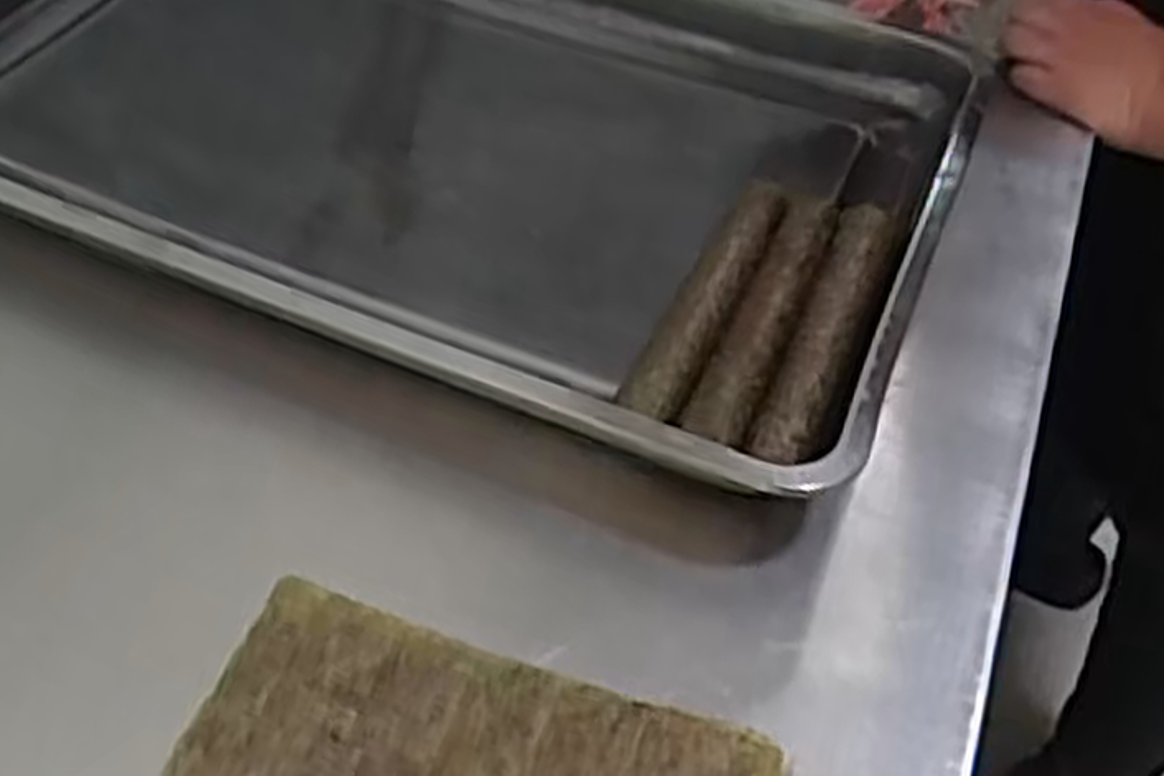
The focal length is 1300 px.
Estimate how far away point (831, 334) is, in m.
0.609
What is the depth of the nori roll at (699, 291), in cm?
65.3
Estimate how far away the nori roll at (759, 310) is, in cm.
63.3
